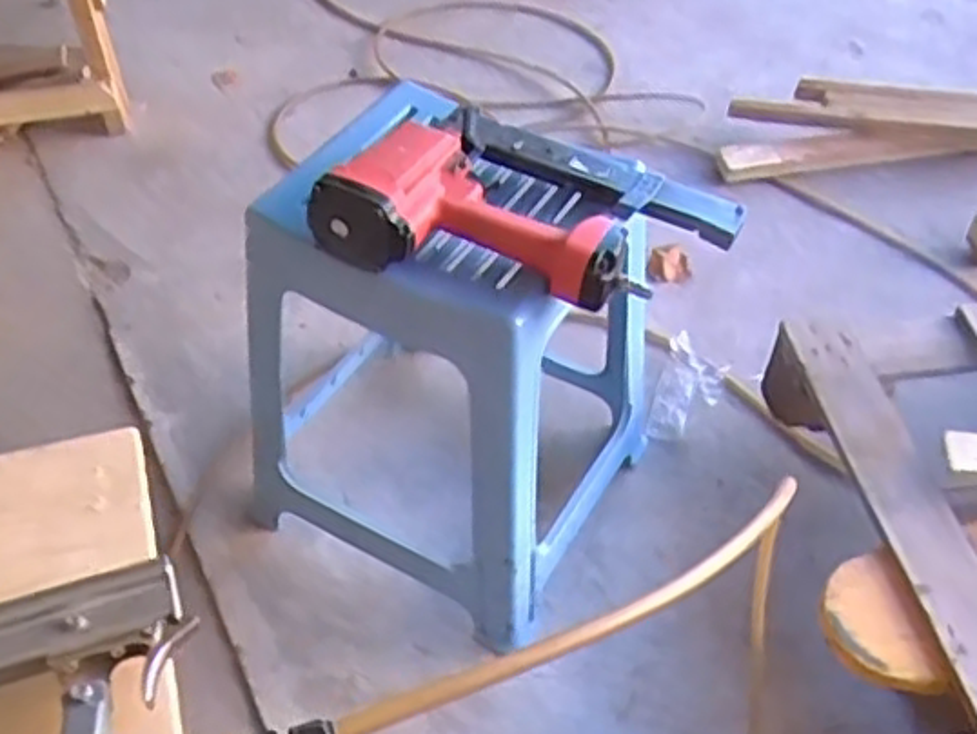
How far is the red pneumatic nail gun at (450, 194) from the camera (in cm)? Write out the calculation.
Edges: (325, 172), (733, 244)
True span ≈ 36.3 cm
Apparent span = √((733 - 325)² + (244 - 172)²) = 414 px
Focal length ≈ 1020 px
Distance = focal length × true span / apparent span = 1020 × 36.3 / 414 = 89.4 cm
